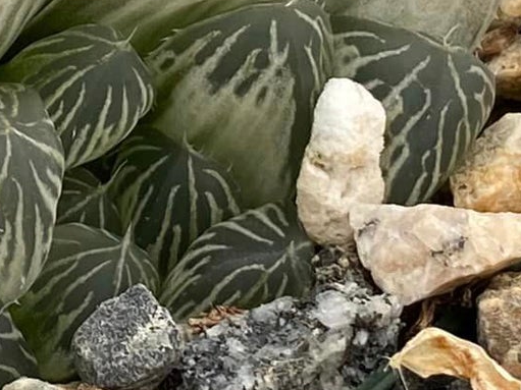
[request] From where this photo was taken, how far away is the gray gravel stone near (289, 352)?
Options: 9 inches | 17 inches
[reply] 9 inches
